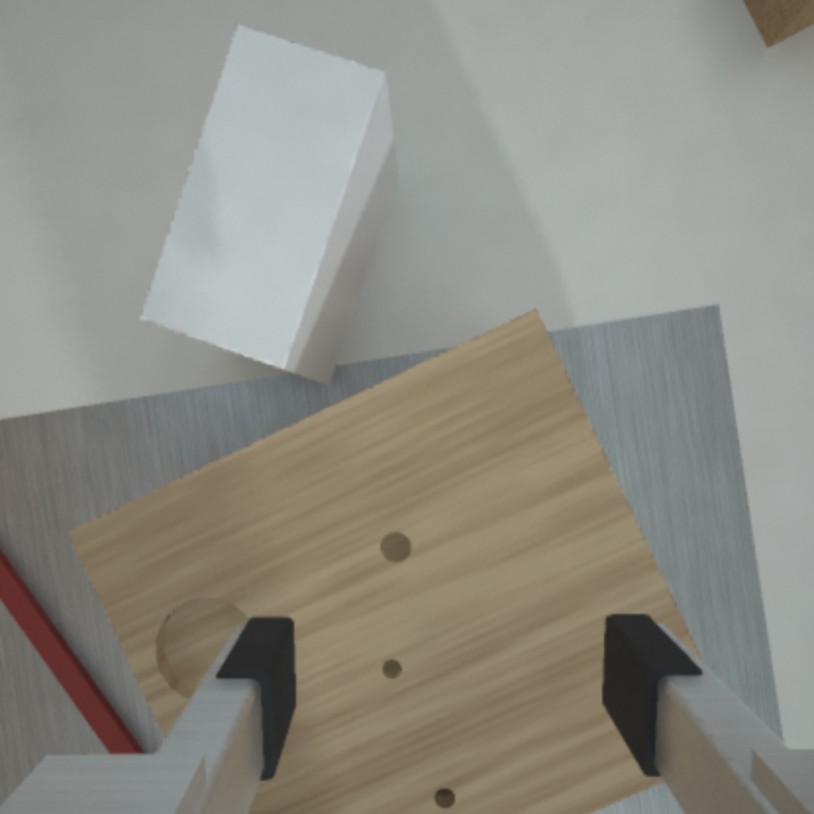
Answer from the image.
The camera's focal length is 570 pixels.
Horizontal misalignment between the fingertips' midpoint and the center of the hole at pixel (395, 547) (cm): 2.1
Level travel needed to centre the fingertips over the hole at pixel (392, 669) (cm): 2.9
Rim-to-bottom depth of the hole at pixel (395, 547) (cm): 0.4
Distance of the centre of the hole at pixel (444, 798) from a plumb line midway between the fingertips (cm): 6.4
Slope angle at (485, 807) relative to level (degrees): 0
